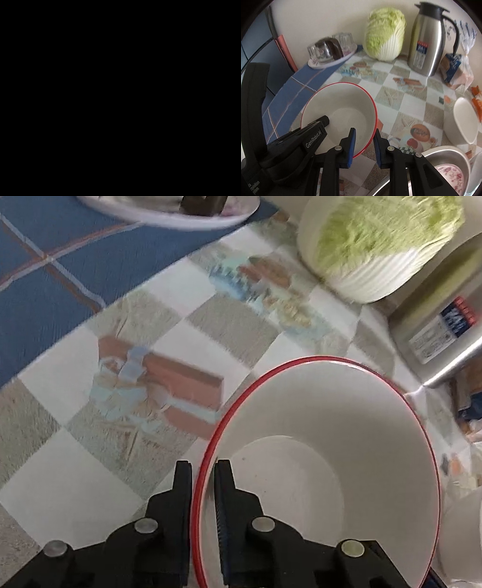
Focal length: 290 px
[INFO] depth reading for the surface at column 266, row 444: 14 centimeters
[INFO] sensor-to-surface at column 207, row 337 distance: 22 centimeters
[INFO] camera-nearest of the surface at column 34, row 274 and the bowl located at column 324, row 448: the bowl located at column 324, row 448
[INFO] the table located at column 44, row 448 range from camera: 14 centimeters
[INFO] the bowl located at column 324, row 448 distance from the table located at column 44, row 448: 16 centimeters
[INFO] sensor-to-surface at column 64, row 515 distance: 13 centimeters
